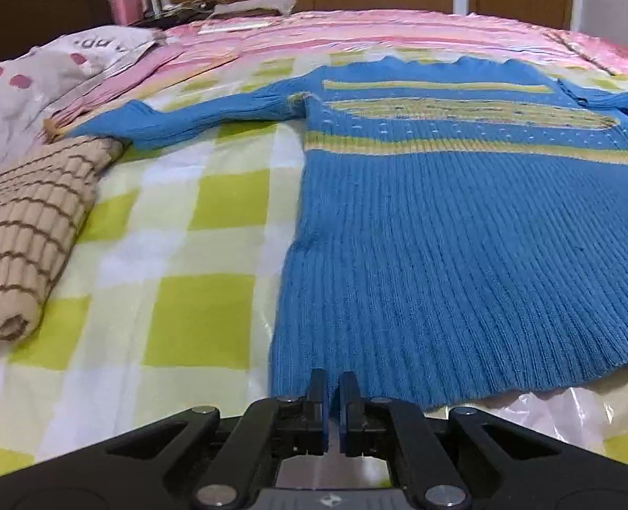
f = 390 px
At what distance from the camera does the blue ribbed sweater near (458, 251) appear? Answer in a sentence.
The blue ribbed sweater near (458, 251) appears at a camera distance of 20.4 cm.

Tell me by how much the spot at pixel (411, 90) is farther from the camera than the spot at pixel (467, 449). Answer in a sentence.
The depth of the spot at pixel (411, 90) minus the depth of the spot at pixel (467, 449) comes out to 31.0 cm.

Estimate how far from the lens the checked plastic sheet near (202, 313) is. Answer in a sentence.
From where the picture was taken, the checked plastic sheet near (202, 313) is about 19.2 cm away.

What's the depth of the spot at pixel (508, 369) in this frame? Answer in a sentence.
The z-distance from the camera to the spot at pixel (508, 369) is 15.2 cm.

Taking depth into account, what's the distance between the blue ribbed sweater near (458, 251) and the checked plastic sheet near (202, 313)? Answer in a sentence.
Between the blue ribbed sweater near (458, 251) and the checked plastic sheet near (202, 313), the distance is 14.0 cm.

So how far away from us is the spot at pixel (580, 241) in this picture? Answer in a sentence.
The camera sees the spot at pixel (580, 241) at a depth of 20.2 cm.

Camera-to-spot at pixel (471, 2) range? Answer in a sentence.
In this image, the depth of the spot at pixel (471, 2) is roughly 221.3 cm.

